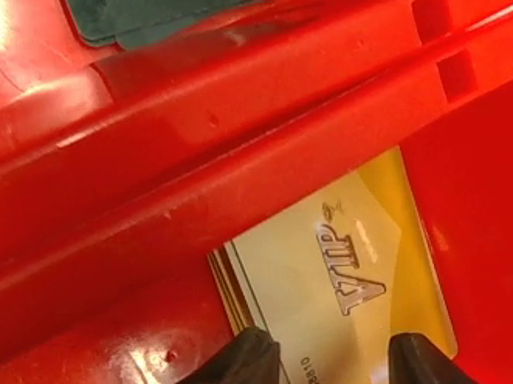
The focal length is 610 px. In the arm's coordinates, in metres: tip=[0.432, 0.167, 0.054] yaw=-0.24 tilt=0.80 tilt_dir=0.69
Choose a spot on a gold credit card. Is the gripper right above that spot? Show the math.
Gold credit card: pixel (335, 276)
Spot straight below the gripper: (304, 331)
Error right in the picture ≈ 0.009 m
Error up in the picture ≈ 0.015 m
Picture right, in the arm's axes = (cos(yaw), sin(yaw)) = (cos(-0.24), sin(-0.24)) = (0.971, -0.238)
Picture up, in the arm's axes = (-sin(yaw), cos(yaw)) = (0.238, 0.971)
Move = error right × picture right + error up × picture up = 0.009 × (0.971, -0.238) + 0.015 × (0.238, 0.971) = (0.012, 0.012) m
Target = tip + move = (0.432, 0.167) + (0.012, 0.012) = (0.444, 0.179) m
Distance to move = √(0.012² + 0.012²) = 0.017 m
Lined up (within 0.02 m)? 0.017 < 0.02, so yes
